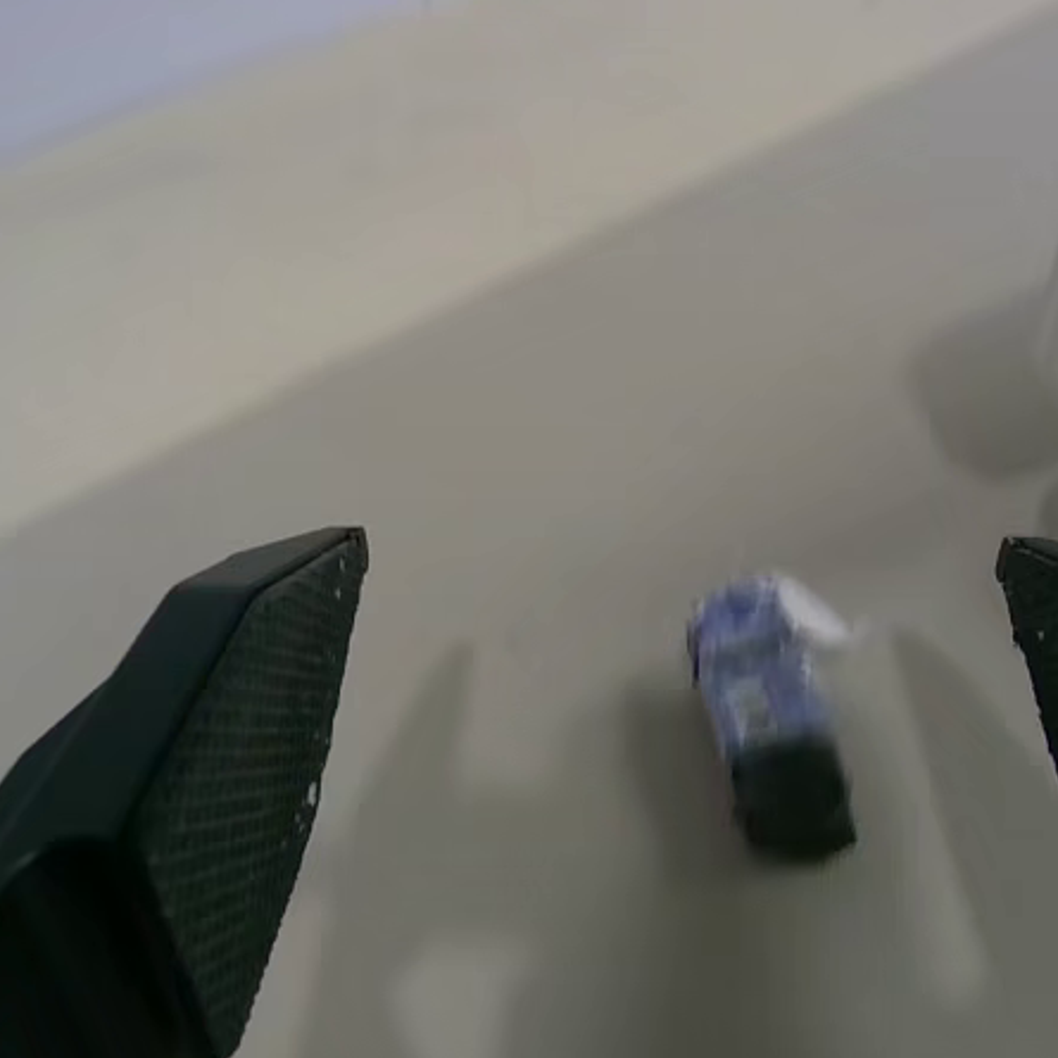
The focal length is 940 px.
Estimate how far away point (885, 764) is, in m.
0.129
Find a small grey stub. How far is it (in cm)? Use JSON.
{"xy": [769, 700], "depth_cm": 12.0}
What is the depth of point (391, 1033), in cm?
10.6
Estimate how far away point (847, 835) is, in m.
0.117
